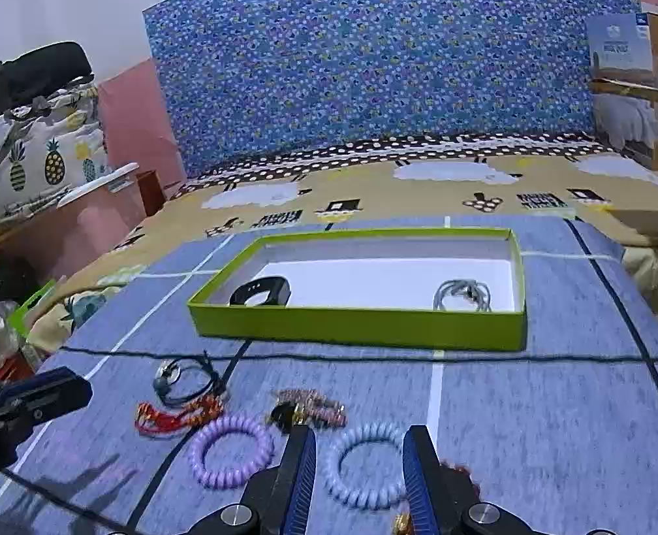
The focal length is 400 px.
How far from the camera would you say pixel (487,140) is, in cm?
Pixel (487,140) appears at a camera distance of 129.8 centimetres.
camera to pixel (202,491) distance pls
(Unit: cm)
Relative to the camera, pixel (202,491) sits at a depth of 19.4 centimetres.
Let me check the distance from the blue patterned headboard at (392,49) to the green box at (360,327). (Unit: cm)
The distance from the blue patterned headboard at (392,49) to the green box at (360,327) is 134.2 centimetres.
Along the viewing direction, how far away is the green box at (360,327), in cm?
Along the camera's viewing axis, the green box at (360,327) is 28.7 centimetres out.
